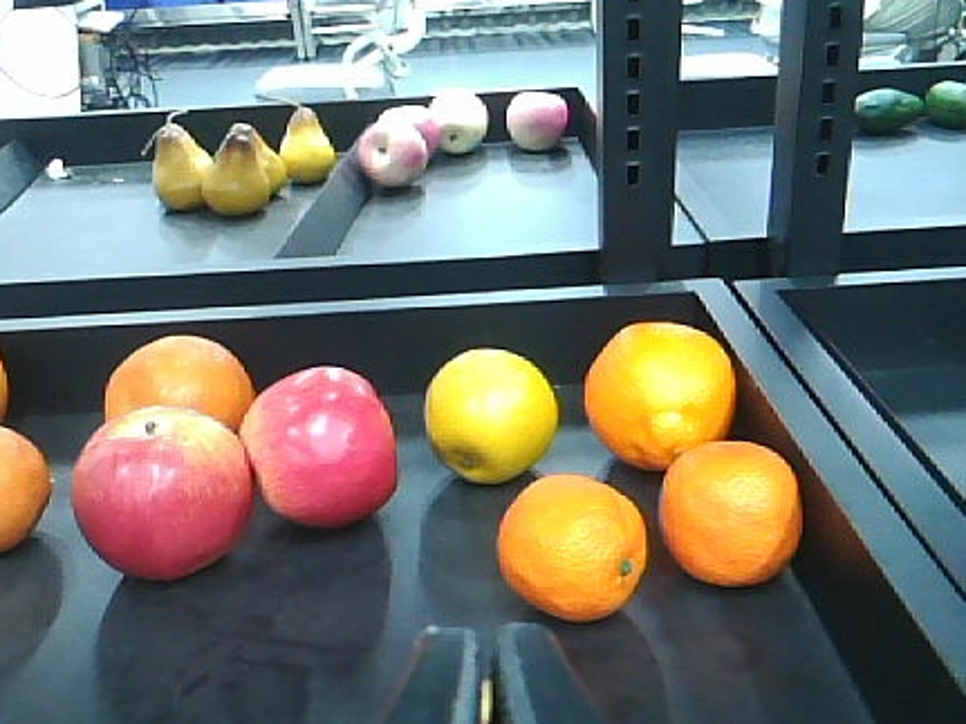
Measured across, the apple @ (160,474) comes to 9.2 cm.
